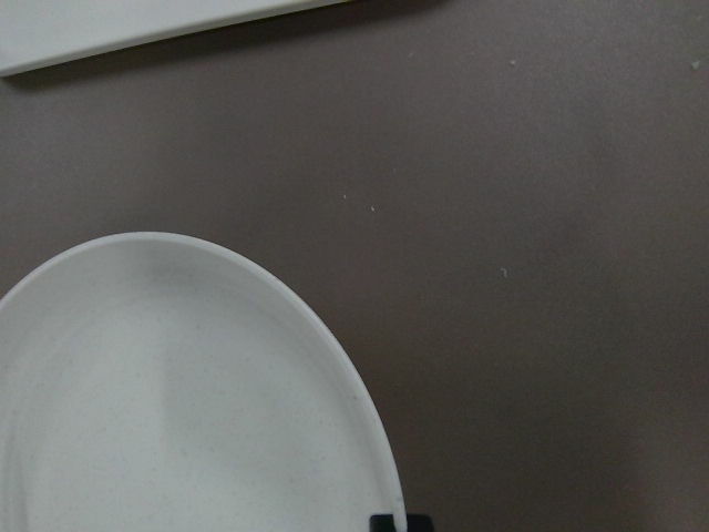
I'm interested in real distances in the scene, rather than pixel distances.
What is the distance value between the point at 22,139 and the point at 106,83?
0.061 metres

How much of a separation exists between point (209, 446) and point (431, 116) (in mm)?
168

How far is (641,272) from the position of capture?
20.1 centimetres

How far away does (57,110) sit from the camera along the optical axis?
0.290 meters

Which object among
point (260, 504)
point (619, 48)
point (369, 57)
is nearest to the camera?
point (260, 504)

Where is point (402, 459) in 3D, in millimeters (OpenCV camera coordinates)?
(19, 81, 213)

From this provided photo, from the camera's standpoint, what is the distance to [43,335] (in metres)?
0.211

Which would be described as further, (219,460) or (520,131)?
(520,131)

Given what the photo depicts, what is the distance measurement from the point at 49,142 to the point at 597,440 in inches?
12.28

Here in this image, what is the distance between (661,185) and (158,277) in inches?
8.02

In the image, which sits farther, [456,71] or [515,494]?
[456,71]

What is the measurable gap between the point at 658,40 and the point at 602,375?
14.0 centimetres

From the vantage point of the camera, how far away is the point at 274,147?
0.250m

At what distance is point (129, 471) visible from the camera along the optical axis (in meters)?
0.205

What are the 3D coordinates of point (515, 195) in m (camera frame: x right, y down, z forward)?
(0.068, -0.029, 0.217)

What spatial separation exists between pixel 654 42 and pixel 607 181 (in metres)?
0.062

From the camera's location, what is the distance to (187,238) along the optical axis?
0.247 metres

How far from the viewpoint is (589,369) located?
0.200 m

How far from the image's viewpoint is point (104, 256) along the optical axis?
8.01 inches

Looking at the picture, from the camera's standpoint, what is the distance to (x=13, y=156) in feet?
0.962

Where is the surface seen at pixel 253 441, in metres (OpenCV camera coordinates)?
(-0.039, 0.067, 0.194)

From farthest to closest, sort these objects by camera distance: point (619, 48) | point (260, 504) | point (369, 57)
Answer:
point (369, 57)
point (619, 48)
point (260, 504)
